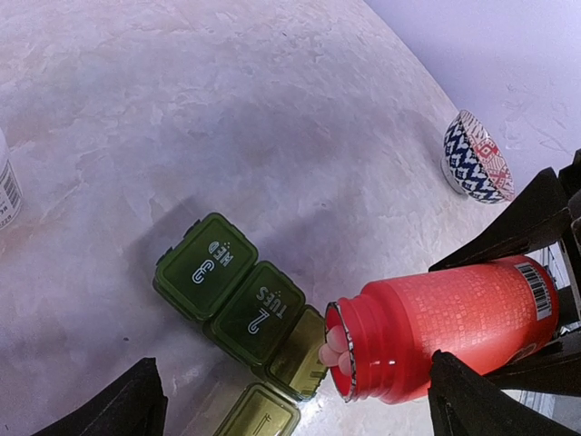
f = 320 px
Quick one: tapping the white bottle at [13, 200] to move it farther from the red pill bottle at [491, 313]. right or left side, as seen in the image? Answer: right
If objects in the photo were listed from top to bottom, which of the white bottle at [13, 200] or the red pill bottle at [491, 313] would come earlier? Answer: the white bottle
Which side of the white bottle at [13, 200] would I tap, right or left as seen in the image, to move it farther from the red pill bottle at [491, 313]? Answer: right
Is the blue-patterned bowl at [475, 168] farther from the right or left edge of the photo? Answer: left
